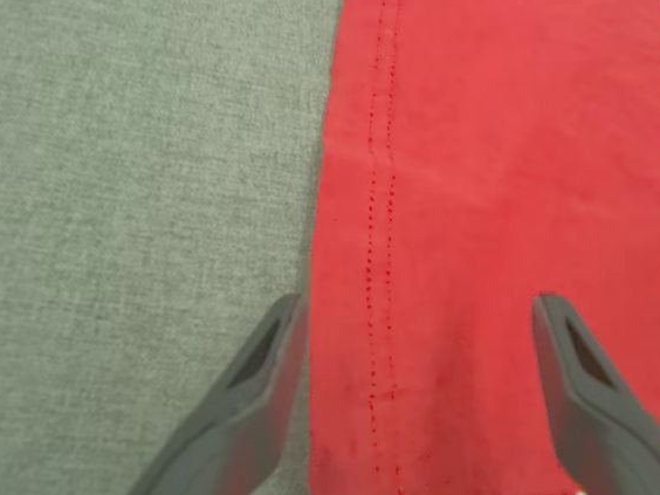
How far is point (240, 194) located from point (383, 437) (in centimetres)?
6.4

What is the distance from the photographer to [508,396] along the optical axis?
12.5 centimetres

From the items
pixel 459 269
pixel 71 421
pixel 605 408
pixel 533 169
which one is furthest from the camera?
pixel 533 169

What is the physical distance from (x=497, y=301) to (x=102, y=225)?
0.091 meters

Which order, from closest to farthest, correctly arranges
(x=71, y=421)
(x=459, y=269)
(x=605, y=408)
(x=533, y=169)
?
(x=605, y=408) < (x=71, y=421) < (x=459, y=269) < (x=533, y=169)

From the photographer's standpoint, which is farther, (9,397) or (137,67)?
(137,67)

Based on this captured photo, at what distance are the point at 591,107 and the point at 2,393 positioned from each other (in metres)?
0.171

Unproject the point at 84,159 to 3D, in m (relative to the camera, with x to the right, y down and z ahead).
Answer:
(-0.054, -0.020, 0.136)

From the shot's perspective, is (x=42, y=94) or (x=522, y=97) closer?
(x=42, y=94)

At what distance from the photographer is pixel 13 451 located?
10.9 cm

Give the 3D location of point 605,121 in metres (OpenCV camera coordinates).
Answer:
(0.087, -0.040, 0.173)

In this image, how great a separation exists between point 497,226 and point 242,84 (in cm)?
7.6

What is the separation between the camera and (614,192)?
0.160 metres

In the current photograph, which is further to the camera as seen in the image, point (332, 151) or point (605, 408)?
point (332, 151)

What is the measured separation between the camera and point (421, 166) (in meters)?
0.149

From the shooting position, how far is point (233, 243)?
0.132m

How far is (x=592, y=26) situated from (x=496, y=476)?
16.1 centimetres

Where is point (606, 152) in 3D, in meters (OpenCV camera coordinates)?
(0.084, -0.029, 0.167)

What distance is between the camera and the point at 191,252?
0.130m

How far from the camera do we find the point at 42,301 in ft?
0.395

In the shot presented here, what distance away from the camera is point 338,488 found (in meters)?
0.113

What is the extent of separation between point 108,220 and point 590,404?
0.340 feet

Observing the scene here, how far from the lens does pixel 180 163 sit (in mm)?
139
